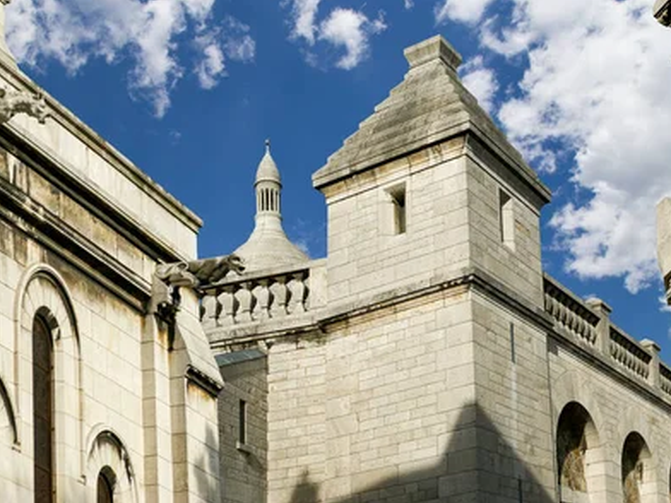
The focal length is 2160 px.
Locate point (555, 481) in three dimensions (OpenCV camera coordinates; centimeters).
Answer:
(319, 334, 3133)

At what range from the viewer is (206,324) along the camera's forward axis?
32.8 metres

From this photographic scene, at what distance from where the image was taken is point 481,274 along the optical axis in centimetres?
3027

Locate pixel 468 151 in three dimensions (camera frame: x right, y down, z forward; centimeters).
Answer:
(189, -143, 3084)

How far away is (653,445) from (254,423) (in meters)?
7.90

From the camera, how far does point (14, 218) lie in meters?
22.9

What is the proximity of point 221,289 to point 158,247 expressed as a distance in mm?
6660

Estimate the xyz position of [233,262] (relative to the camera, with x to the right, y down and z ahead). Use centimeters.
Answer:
(-124, 14, 2631)

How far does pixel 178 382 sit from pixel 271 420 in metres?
5.85

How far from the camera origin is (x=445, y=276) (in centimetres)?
3029

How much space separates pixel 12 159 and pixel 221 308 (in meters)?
10.1

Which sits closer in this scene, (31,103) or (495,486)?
(31,103)

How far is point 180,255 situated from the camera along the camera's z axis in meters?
26.9

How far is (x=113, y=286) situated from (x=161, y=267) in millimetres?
1284

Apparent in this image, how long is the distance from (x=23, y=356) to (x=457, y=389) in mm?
8743

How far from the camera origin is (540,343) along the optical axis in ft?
105

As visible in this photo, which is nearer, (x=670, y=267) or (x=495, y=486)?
(x=670, y=267)

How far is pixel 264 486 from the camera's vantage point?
3155 cm

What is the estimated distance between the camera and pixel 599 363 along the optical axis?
1345 inches

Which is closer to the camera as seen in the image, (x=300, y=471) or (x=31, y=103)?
(x=31, y=103)

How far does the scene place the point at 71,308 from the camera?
2393cm
